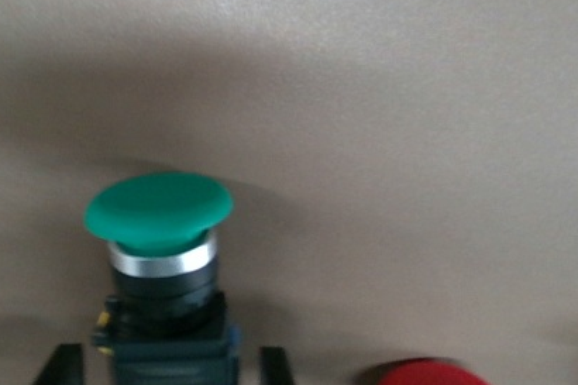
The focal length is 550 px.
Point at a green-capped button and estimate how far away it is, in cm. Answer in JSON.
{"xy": [155, 215], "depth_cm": 14.2}
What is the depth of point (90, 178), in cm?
16.1
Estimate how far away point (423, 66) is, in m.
0.16
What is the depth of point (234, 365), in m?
0.15
